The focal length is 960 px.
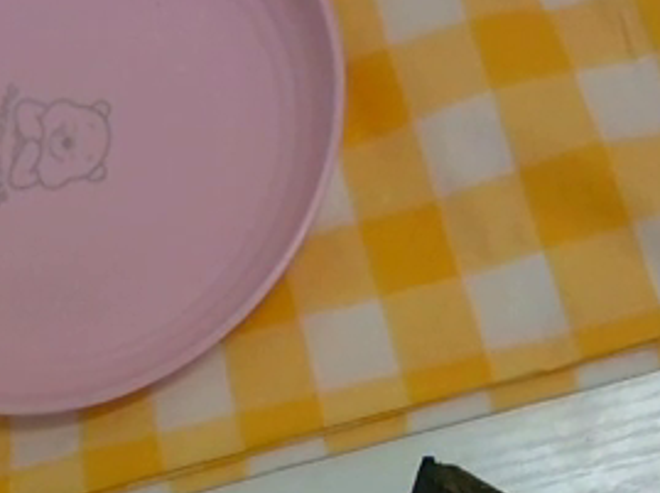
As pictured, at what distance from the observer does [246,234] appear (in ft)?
1.03

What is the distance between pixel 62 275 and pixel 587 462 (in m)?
0.18

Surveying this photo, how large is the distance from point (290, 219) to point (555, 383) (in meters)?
0.09

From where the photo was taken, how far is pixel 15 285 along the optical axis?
0.32m

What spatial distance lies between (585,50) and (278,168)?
0.332 feet

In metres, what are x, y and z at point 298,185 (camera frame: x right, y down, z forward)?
(-0.011, -0.019, 0.312)

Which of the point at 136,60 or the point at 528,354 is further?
the point at 136,60

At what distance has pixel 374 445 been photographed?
300 mm

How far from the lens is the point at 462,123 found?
12.55 inches

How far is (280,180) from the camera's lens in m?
0.32

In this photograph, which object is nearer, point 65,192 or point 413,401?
point 413,401

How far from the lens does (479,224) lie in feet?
1.02

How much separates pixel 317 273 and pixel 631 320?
93 mm

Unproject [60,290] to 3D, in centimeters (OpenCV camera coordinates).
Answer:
(-9.0, 1.4, 31.5)

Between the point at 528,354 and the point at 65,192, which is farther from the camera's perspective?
the point at 65,192

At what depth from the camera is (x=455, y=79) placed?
323mm

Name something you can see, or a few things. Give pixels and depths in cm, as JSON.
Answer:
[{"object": "gingham mat", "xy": [560, 143], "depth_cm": 31.3}, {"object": "pink plate", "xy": [118, 266], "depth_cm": 31.5}]

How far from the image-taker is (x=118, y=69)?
0.34 meters
